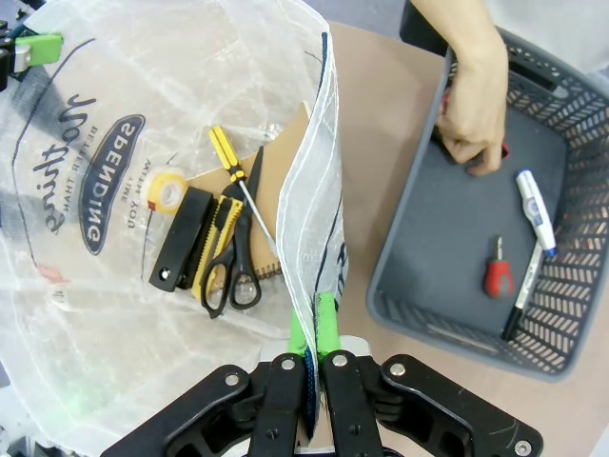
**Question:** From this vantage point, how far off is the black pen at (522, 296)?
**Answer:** 36.2 cm

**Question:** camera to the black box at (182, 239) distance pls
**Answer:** 33.7 cm

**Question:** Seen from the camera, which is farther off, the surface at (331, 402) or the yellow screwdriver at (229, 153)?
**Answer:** the yellow screwdriver at (229, 153)

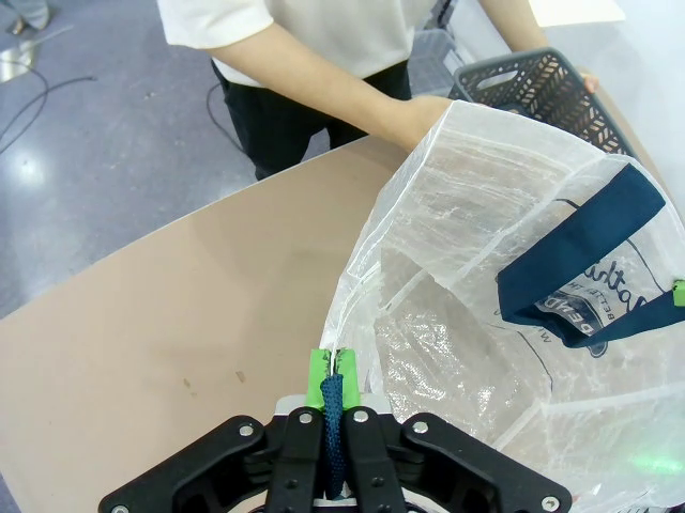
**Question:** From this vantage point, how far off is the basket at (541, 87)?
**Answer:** 40.9 cm

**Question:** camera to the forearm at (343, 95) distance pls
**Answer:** 37.5 cm

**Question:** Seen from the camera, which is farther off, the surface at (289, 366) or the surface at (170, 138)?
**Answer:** the surface at (170, 138)

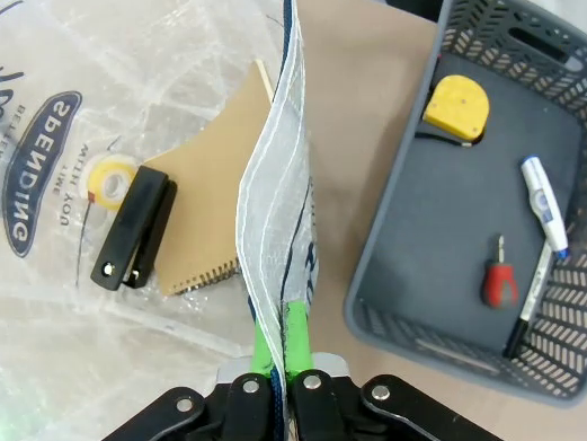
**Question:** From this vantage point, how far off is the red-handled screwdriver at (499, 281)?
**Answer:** 36.5 cm

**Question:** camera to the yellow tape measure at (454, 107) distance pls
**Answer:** 36.1 cm

